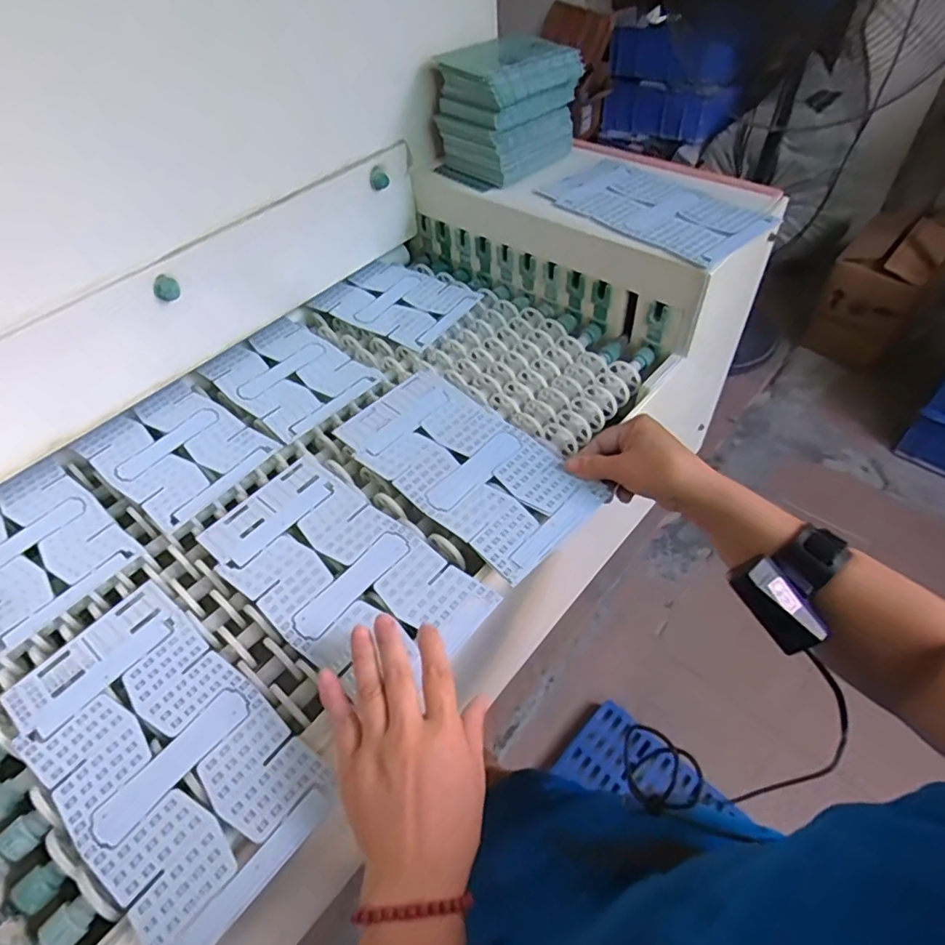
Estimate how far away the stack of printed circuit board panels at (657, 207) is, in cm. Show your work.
Edge pixels: (536, 192), (777, 223)
Physical span ≈ 28.1 cm
Span in pixels = √((777 - 536)² + (223 - 192)²) = 243 px
Focal length ≈ 570 px
Distance from the camera = focal length · physical span / span in pixels = 570 · 28.1 / 243 = 65.9 cm
